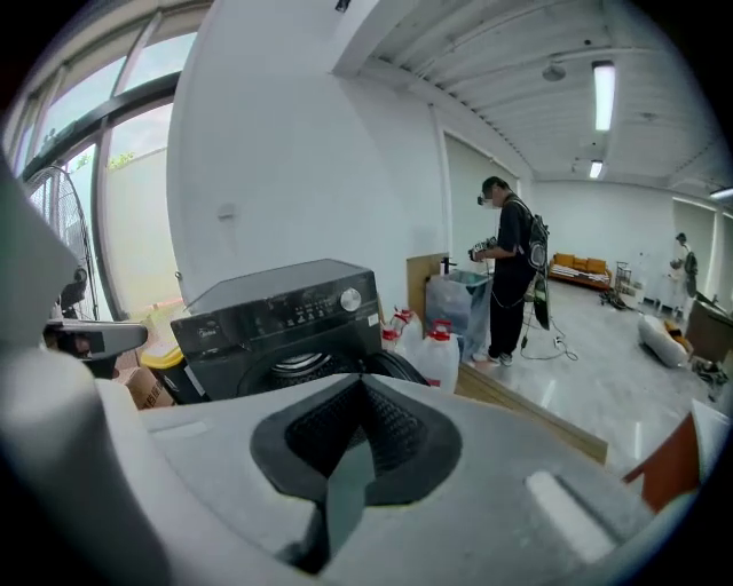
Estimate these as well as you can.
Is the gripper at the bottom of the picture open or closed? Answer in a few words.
Closed at the tips
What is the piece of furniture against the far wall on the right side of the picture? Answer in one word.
Sofa
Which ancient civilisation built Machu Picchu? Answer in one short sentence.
Machu Picchu was built by the Inca.
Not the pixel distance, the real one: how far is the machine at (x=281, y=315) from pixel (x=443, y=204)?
1.91 metres
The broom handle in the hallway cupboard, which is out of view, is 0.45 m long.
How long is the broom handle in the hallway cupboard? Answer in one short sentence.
The broom handle is 0.45 m long.
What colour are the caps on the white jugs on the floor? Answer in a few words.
Red
